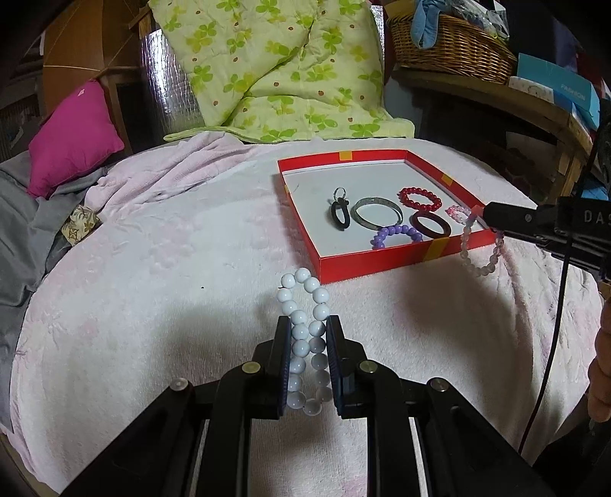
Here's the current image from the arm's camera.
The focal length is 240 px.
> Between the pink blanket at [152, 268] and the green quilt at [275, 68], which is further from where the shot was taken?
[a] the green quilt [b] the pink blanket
a
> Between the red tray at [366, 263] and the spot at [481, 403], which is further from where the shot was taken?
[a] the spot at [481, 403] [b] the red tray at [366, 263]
b
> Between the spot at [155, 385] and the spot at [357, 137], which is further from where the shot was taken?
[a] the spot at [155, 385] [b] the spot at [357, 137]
b
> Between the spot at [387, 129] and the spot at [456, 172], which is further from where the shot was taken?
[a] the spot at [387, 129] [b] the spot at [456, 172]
a
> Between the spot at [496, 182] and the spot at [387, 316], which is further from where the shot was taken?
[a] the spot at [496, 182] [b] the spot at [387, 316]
a
